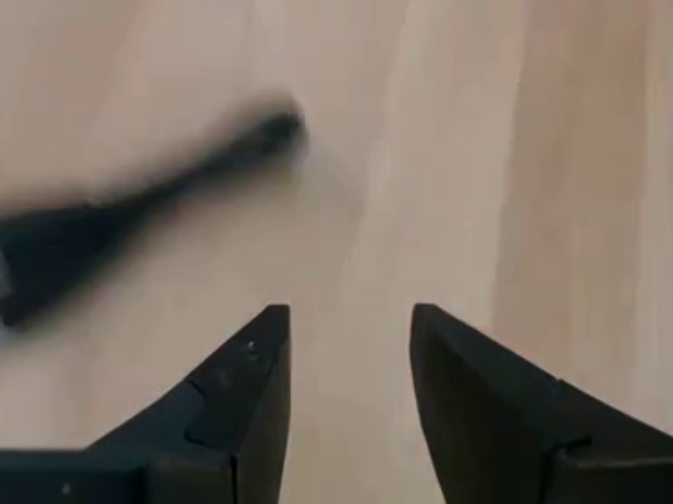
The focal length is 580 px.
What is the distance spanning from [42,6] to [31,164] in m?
0.064

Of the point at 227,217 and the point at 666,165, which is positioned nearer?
the point at 227,217

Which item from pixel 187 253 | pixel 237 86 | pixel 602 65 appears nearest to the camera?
pixel 187 253

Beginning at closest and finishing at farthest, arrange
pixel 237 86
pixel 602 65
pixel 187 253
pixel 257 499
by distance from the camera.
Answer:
pixel 257 499, pixel 187 253, pixel 237 86, pixel 602 65

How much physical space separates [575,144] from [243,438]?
0.610 feet

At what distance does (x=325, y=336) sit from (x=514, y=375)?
10.5 cm

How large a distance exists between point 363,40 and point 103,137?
0.100 m

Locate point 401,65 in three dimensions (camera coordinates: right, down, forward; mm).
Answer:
(23, -68, 212)

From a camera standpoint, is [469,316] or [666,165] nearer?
[469,316]

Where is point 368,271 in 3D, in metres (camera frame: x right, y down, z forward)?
(0.010, 0.006, 0.187)

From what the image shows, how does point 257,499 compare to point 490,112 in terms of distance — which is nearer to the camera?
point 257,499

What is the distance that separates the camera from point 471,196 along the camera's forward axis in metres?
0.199

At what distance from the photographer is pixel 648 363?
0.620ft

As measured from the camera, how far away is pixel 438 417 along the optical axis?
9.3cm

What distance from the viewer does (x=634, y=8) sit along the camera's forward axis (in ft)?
0.763

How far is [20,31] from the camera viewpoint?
0.198 metres

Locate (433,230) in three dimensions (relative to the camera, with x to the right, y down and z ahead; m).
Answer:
(0.031, -0.007, 0.194)

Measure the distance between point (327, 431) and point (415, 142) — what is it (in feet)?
0.329

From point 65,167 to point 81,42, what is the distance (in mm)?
50

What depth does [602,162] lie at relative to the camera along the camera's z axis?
209 mm

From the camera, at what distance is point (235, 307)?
0.584 ft

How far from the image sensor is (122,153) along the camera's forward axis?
0.619 feet

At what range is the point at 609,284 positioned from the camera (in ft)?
0.642
